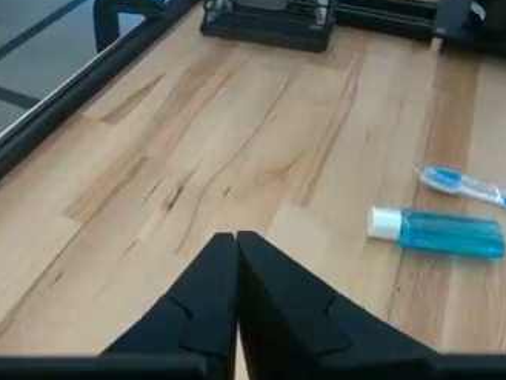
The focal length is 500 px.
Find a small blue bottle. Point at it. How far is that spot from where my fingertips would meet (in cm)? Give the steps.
Where the fingertips would meet: pixel (240, 247), depth ≈ 11.0 cm
Small blue bottle: pixel (459, 234), depth ≈ 35.3 cm
Forward = object depth − fingertip depth = 35.3 − 11.0 = 24.3 cm
Right of the fingertips ≈ 17.9 cm
Down from the fingertips ≈ 3.4 cm
Distance = √(forward² + right² + down²) = √(24.3² + 17.9² + 3.4²) = 30.4 cm
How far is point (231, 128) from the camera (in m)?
0.477
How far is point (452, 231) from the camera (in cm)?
35.4
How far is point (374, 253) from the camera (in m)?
0.365
